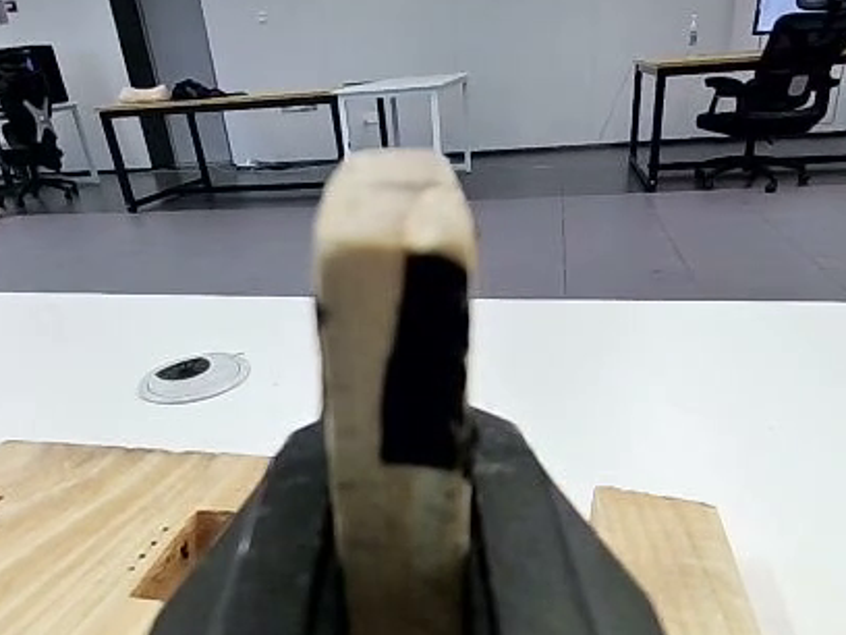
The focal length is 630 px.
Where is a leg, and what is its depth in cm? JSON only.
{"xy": [374, 252], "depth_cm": 5.5}
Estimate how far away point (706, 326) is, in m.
0.31
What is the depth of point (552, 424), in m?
0.25
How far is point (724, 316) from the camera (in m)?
0.32
